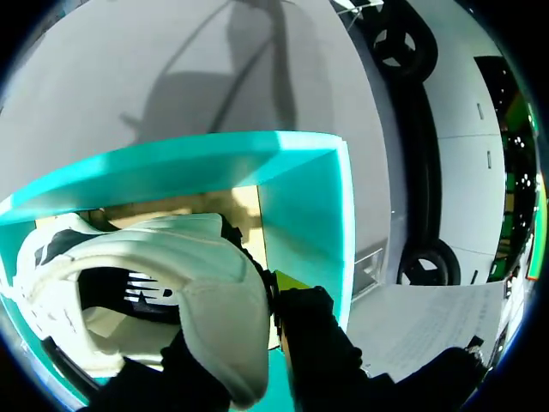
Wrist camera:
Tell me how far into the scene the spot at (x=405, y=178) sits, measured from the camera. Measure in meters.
~1.595 m
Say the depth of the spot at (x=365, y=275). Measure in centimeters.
~30.8 cm
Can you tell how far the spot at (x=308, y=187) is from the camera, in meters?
~0.112 m
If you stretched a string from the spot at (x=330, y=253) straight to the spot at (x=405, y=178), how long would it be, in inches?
~84.7 in
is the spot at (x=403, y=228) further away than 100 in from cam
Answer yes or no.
no
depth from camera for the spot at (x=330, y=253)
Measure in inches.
~4.0 in
